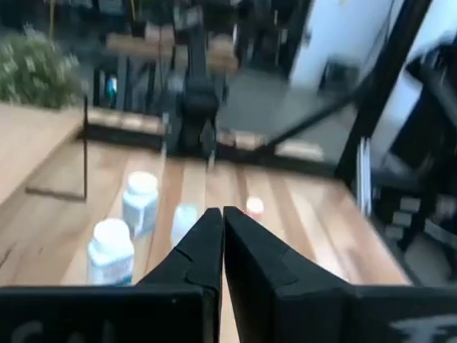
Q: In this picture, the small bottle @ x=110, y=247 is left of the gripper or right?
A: Left for the small bottle @ x=110, y=247.
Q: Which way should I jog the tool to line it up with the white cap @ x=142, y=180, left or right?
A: Left!
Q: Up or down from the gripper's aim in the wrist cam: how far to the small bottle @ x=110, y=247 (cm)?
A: 15.0 cm down relative to the gripper axis.
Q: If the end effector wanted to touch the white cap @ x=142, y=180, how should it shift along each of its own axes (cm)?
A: Move 8.2 cm left, 12.6 cm down and 33.9 cm forward.
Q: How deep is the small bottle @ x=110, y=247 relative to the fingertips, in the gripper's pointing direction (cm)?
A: Around 20.5 cm to go.
